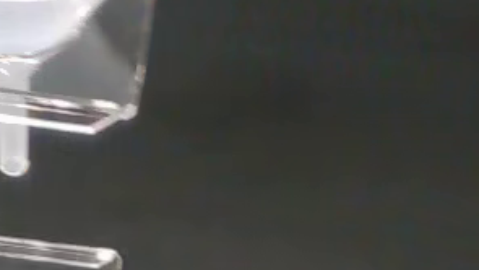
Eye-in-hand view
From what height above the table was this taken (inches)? about 15.5 inches
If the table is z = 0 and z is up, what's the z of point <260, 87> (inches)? about 0.0 inches
